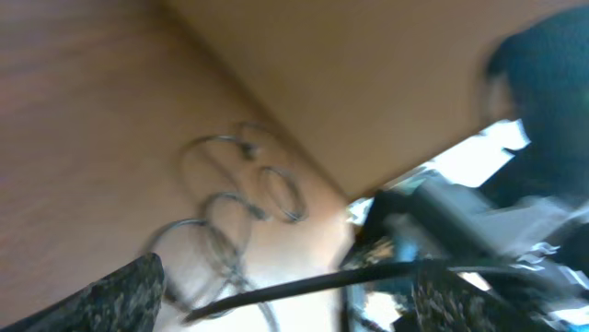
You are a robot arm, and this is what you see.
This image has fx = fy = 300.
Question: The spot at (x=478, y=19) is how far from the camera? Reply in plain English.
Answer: The spot at (x=478, y=19) appears at a camera distance of 73.9 cm.

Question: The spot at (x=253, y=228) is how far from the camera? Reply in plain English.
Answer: The spot at (x=253, y=228) appears at a camera distance of 52.4 cm.

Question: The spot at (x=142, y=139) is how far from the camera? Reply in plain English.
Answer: The spot at (x=142, y=139) appears at a camera distance of 43.7 cm.

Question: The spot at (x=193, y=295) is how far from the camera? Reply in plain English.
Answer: The spot at (x=193, y=295) appears at a camera distance of 36.1 cm.

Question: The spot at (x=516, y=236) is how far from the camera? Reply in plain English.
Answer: The spot at (x=516, y=236) appears at a camera distance of 13.9 cm.

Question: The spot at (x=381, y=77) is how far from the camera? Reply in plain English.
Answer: The spot at (x=381, y=77) appears at a camera distance of 82.7 cm.

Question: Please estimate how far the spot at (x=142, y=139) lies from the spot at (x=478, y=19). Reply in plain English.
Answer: The direct distance between the spot at (x=142, y=139) and the spot at (x=478, y=19) works out to 81.4 cm.

